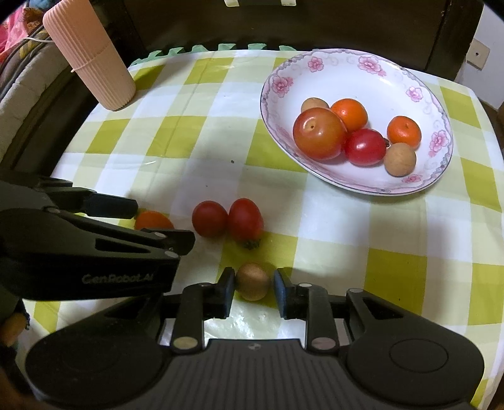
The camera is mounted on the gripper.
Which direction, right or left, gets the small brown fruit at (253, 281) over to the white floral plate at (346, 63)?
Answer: right
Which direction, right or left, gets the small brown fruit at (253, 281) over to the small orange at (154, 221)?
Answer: left
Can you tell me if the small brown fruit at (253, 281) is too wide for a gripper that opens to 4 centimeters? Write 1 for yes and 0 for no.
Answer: 0
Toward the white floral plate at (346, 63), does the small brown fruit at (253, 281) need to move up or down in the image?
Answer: up
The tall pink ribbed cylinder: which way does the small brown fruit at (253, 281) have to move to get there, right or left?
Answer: left
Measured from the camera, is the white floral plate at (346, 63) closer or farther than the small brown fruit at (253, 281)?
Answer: farther
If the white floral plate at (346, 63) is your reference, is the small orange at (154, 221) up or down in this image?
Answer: down
